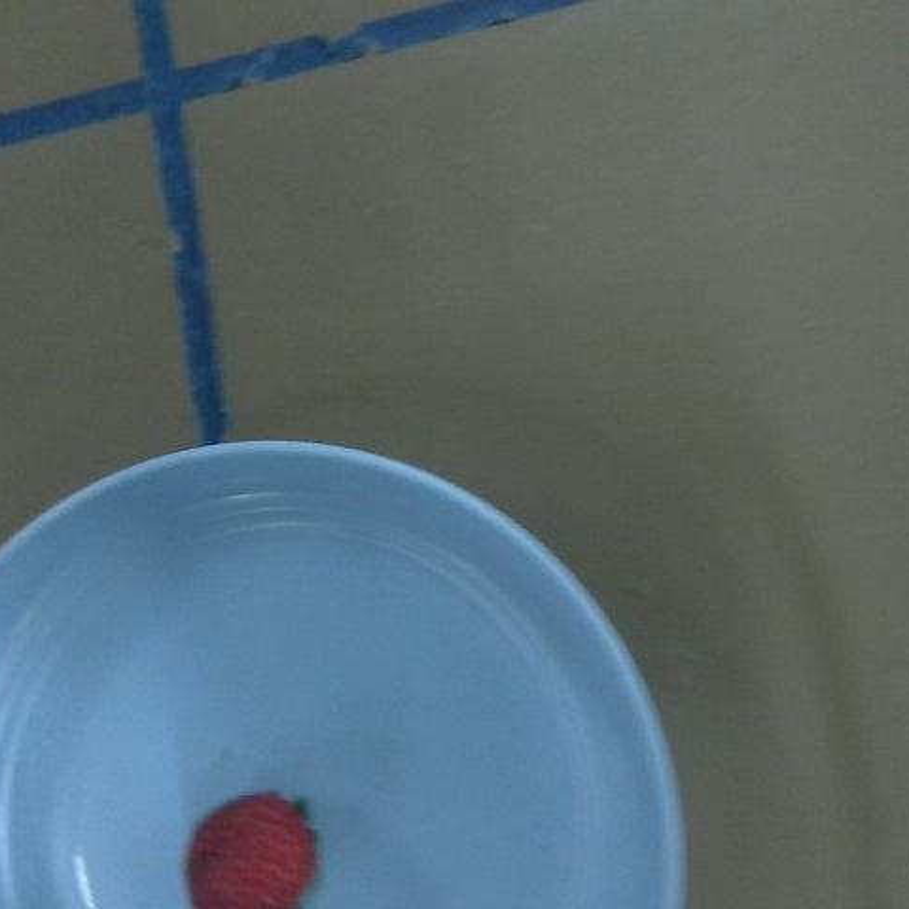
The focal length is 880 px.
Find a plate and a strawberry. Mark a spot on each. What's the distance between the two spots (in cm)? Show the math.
Plate: at (303, 620), depth ~ 23.5 cm
Strawberry: at (254, 847), depth ~ 23.0 cm
Gap across the image ~ 6.0 cm
Depth gap = 23.5 - 23.0 = 0.5 cm
Straight-line distance = sqrt(gap across the image**2 + depth gap**2) = sqrt(6.0**2 + 0.5**2) = 6.0 cm
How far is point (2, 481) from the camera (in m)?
0.251
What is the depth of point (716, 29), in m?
0.238
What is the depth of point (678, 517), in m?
0.231
